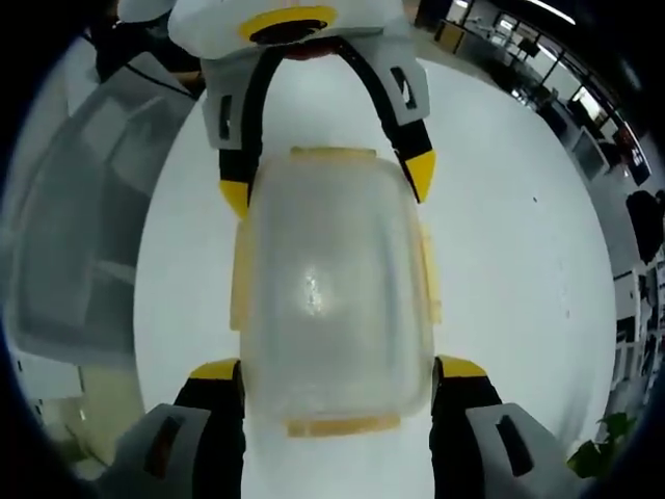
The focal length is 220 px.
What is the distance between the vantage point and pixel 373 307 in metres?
0.12

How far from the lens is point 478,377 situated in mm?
71

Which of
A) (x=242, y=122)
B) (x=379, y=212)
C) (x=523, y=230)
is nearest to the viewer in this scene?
(x=242, y=122)

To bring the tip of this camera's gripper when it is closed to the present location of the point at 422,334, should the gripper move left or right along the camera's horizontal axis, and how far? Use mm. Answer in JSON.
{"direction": "right", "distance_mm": 41}

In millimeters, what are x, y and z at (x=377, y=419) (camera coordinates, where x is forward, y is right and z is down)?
(95, 23, 91)

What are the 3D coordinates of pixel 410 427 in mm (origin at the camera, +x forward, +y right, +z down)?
(151, 71, 163)

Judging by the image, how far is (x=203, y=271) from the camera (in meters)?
0.18

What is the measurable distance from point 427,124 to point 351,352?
0.34 meters

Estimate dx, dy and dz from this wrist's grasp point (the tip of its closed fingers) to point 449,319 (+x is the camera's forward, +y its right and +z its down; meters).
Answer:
(0.060, 0.100, 0.008)

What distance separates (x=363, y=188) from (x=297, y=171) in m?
0.05

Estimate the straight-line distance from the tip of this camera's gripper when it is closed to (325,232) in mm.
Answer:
71

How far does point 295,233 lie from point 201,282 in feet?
0.39

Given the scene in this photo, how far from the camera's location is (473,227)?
22.4cm

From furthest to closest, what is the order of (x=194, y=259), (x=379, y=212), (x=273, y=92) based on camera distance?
(x=273, y=92) > (x=194, y=259) > (x=379, y=212)

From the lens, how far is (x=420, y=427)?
5.95 inches

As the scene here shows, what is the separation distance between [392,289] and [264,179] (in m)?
0.11

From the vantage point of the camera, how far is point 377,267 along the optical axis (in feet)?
0.42

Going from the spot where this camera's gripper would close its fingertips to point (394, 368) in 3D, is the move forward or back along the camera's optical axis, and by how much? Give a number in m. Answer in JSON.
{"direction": "back", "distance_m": 0.018}

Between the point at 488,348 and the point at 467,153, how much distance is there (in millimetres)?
275

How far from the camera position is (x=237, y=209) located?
141mm

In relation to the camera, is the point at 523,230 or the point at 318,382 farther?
the point at 523,230

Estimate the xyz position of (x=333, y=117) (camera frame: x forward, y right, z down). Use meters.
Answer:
(0.256, -0.003, -0.185)

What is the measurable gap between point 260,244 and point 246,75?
0.10 m

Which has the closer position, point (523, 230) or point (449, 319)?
point (449, 319)

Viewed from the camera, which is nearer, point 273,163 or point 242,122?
point 242,122

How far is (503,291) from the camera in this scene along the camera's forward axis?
0.663ft

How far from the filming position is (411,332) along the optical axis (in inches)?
4.63
